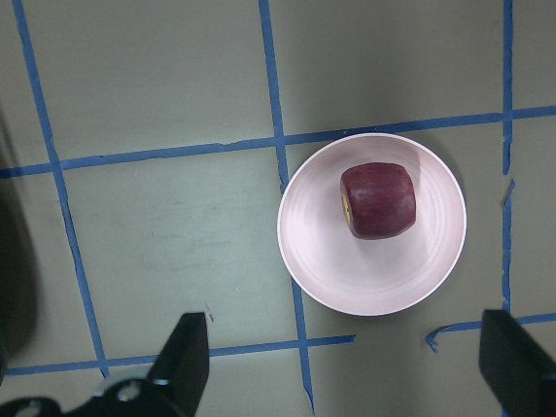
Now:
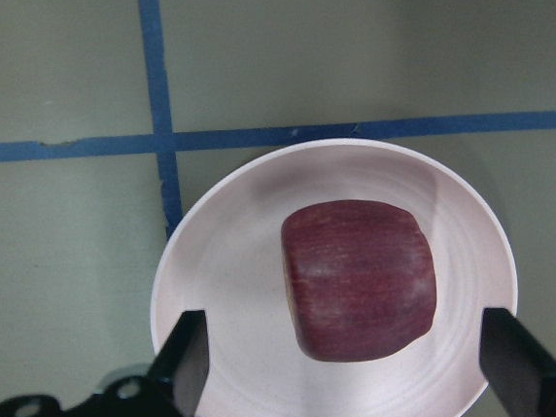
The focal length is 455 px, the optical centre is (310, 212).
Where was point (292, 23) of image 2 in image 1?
[341, 79]
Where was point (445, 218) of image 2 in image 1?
[426, 174]
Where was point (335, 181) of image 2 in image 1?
[366, 156]
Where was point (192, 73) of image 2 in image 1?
[293, 106]
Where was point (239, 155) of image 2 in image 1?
[318, 145]
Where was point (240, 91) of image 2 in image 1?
[317, 113]
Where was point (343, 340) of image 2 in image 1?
[373, 221]
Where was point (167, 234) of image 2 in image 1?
[280, 189]
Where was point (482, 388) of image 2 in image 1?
[452, 266]
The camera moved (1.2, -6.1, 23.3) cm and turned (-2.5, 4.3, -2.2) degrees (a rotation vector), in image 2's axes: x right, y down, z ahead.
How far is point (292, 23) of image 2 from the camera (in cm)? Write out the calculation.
Same point in image 1: (341, 79)
Lens distortion: small
Corrected for the turn = (341, 79) rotated by (2.5, -4.3, 2.2) degrees = (313, 58)
Disparity in y = 58 - 23 = 35 px
Pixels from centre = 58 - 212 = -154 px
Depth = (focal length × move down - pixels from centre × move ahead) / disparity = (455 × (-6.1) - (-154) × 23.3) / 35 = (-2775.5 - (-3588.2)) / 35 = 812.7 / 35 = 23.2 cm
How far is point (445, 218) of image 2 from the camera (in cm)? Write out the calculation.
Same point in image 1: (426, 174)
Lens distortion: small
Corrected for the turn = (426, 174) rotated by (2.5, -4.3, 2.2) degrees = (392, 158)
Disparity in y = 158 - 218 = -60 px
Pixels from centre = 158 - 212 = -54 px
Depth = (focal length × move down - pixels from centre × move ahead) / disparity = (455 × (-6.1) - (-54) × 23.3) / (-60) = (-2775.5 - (-1258.2)) / (-60) = -1517.3 / (-60) = 25.3 cm
